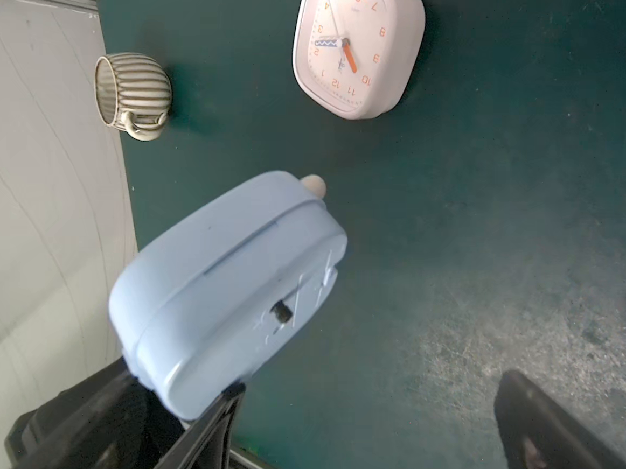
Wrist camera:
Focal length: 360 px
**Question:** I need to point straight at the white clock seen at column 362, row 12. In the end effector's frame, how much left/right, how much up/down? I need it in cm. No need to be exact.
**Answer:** right by 3cm, then up by 8cm

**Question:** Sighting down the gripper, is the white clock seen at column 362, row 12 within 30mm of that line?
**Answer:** no

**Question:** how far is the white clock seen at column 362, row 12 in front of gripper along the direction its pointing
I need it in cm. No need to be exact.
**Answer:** about 21cm

